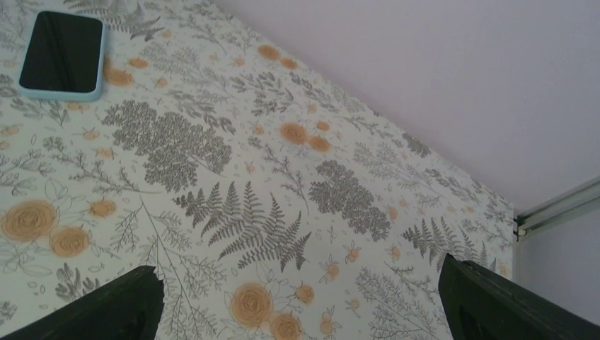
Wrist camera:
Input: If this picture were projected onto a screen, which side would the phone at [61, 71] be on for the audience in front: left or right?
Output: Left
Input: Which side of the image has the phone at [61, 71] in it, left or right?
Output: Left
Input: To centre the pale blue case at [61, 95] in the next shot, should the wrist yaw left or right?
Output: Left
